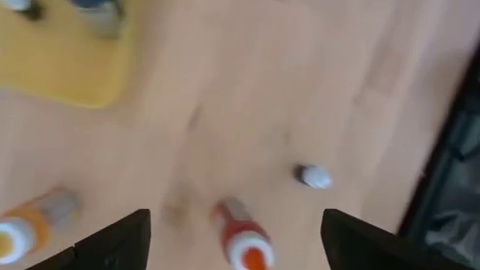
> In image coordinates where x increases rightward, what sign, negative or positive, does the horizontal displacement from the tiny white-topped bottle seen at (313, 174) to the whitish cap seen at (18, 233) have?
Negative
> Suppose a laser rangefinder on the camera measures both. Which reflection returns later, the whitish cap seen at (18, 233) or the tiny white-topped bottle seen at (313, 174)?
The tiny white-topped bottle
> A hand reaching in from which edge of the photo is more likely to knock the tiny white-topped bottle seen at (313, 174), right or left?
Right
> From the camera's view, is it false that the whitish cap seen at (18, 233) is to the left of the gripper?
No
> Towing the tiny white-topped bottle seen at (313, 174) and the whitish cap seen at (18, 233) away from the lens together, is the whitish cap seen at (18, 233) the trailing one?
Yes
